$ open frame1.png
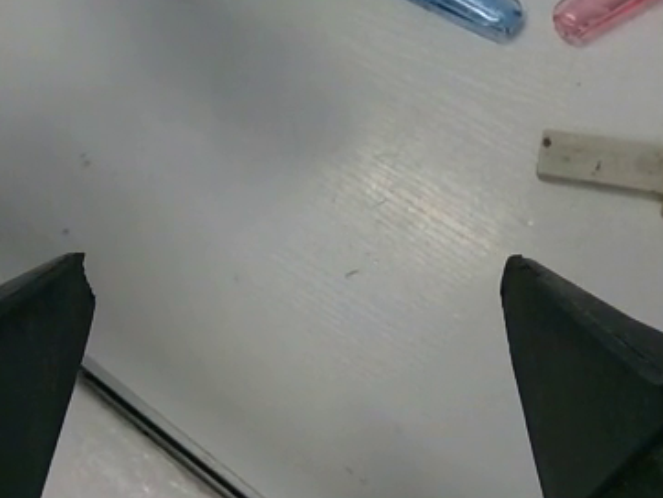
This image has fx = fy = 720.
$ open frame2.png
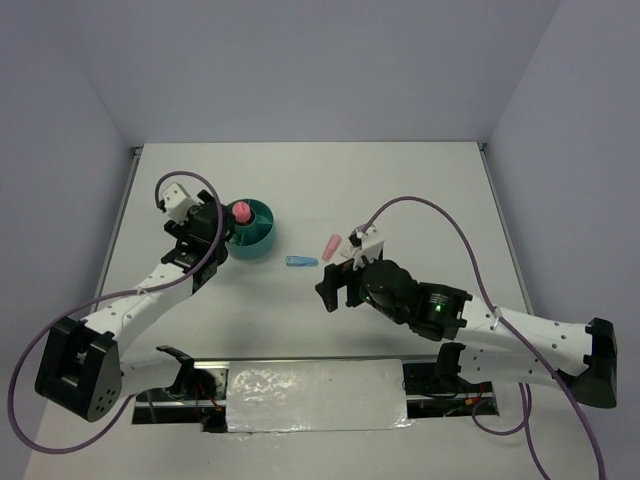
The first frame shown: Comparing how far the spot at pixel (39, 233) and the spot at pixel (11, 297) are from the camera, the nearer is the spot at pixel (11, 297).
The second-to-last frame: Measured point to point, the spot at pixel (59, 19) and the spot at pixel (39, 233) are 127 millimetres apart.
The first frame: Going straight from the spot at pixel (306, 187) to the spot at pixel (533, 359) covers 234 millimetres.
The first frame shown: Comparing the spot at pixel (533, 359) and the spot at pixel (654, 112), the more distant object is the spot at pixel (654, 112).
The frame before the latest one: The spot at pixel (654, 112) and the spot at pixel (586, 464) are 251 millimetres apart.
